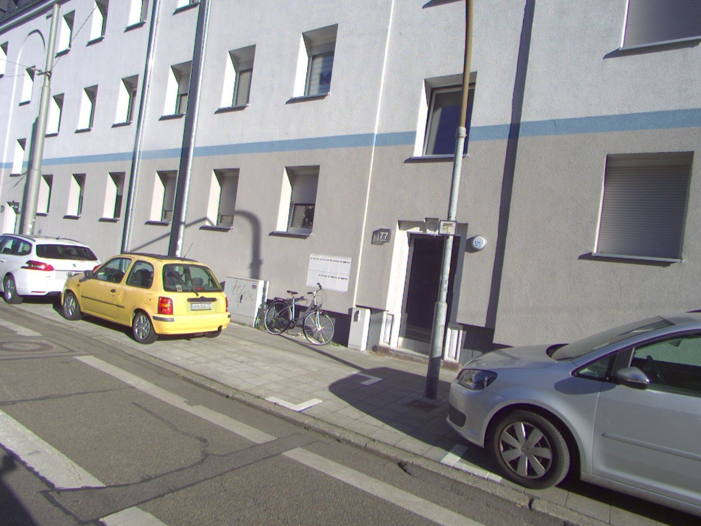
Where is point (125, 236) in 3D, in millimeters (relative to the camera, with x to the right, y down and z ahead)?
(-7068, -812, 13379)

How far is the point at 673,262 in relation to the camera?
6.14 m

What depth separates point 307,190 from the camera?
10163 millimetres

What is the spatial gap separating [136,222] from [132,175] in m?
1.48

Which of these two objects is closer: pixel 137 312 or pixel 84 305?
pixel 137 312

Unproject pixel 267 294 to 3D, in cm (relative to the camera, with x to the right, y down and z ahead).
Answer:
(-192, 70, 992)

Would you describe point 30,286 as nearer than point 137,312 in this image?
No

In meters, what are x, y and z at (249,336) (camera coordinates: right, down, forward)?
(-2.05, 1.45, 8.71)

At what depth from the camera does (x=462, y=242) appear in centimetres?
784

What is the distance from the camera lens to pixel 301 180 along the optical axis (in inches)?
404

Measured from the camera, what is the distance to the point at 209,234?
1127 centimetres

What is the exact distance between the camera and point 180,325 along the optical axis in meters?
6.80

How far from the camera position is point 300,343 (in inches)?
338

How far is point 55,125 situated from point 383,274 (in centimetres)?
1618

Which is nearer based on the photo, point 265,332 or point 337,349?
point 337,349

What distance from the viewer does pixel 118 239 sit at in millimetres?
13549

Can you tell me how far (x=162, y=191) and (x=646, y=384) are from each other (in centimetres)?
1293

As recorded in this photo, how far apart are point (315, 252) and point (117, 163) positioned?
28.5 ft

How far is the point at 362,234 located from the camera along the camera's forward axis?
29.1 feet

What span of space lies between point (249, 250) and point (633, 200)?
7.76 meters

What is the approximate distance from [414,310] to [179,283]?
516 centimetres

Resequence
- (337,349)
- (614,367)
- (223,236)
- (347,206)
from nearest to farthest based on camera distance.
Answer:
(614,367), (337,349), (347,206), (223,236)

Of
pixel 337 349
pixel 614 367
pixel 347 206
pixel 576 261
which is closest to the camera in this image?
pixel 614 367
